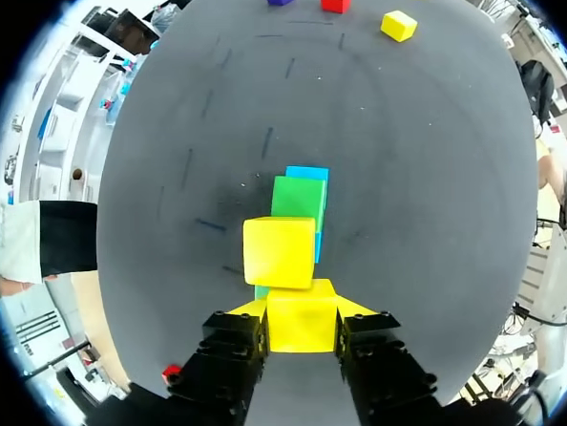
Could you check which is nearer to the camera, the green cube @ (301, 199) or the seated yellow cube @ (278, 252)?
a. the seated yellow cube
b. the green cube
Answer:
a. the seated yellow cube
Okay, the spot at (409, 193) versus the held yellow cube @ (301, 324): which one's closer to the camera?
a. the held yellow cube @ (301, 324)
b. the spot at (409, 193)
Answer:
a. the held yellow cube @ (301, 324)
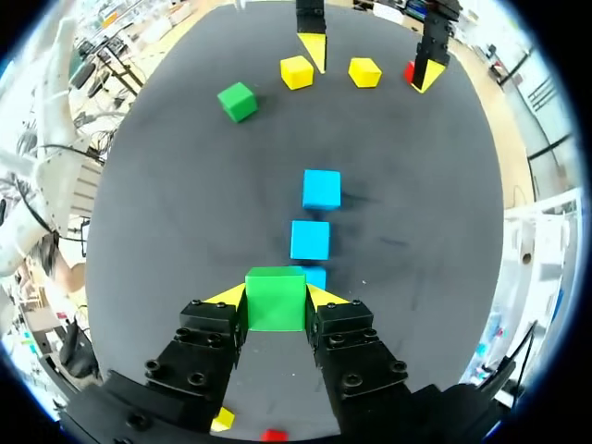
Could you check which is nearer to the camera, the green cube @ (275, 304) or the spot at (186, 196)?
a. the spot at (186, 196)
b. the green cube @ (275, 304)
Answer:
b. the green cube @ (275, 304)
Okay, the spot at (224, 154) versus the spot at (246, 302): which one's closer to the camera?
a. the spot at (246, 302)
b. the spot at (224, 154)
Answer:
a. the spot at (246, 302)
